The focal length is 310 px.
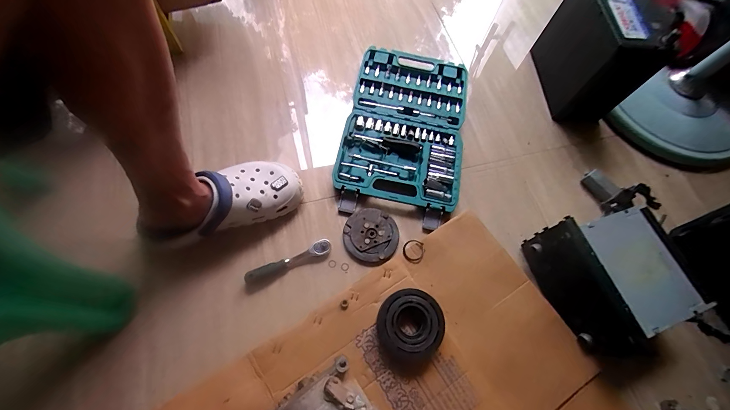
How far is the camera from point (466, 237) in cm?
54.7

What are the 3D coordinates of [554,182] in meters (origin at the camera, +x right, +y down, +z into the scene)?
(0.401, -0.047, 0.655)

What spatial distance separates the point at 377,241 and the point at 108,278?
42.9 centimetres

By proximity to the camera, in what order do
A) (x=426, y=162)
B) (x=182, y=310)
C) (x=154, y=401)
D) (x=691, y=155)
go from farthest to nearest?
(x=691, y=155) > (x=426, y=162) > (x=182, y=310) > (x=154, y=401)

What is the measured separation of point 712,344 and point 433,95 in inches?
26.63

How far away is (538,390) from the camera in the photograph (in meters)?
0.468

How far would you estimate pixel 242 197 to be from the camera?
503 millimetres

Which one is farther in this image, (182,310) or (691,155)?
(691,155)

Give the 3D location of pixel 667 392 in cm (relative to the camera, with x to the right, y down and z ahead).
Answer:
(48.6, 30.2, 49.7)

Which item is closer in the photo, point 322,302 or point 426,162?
point 322,302

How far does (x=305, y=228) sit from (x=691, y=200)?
2.662ft

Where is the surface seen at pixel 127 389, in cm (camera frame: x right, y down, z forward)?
(-34.9, 27.2, 45.5)

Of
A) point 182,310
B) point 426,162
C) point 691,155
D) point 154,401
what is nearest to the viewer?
point 154,401

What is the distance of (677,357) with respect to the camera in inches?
20.74

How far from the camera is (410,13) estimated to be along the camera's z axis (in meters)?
0.770

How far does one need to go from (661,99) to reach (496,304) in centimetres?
64.1

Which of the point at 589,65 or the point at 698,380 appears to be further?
the point at 589,65

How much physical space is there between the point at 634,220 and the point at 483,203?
0.778ft

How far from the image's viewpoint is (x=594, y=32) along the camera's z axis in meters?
0.533

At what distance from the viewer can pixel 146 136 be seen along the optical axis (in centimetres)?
36.2

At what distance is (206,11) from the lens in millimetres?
765

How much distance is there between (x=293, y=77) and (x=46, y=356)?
65.0cm

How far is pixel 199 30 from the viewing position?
0.756 metres
